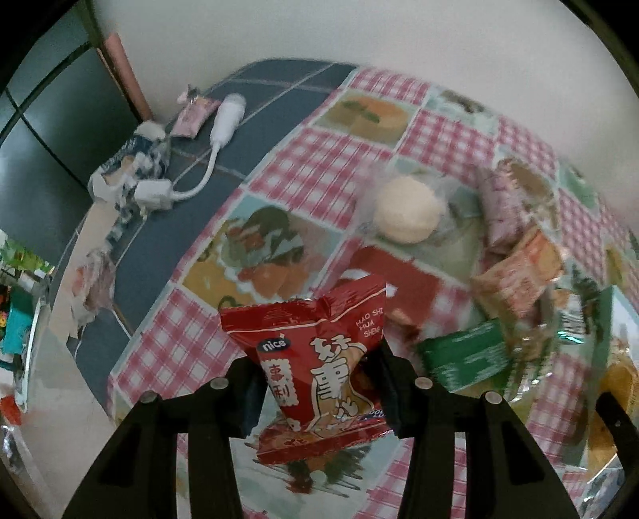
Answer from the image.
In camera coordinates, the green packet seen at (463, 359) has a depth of 0.142 meters.
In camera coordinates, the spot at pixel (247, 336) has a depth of 0.083 meters.
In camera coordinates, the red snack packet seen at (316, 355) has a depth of 0.084 meters.
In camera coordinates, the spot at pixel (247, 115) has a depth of 0.304 meters.
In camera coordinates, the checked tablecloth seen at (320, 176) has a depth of 0.240 meters.
